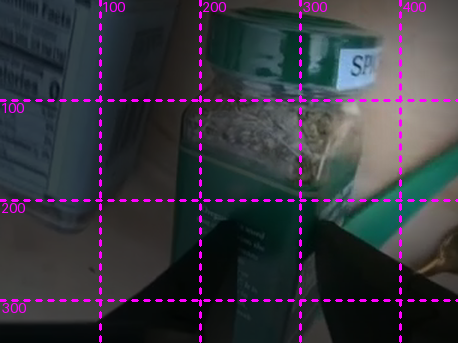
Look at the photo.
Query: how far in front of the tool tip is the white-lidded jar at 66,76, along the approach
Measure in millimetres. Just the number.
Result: 7
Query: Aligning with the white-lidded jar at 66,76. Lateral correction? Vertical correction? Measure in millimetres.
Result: left 53 / up 42
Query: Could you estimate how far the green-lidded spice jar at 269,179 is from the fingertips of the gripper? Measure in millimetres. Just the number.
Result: 23
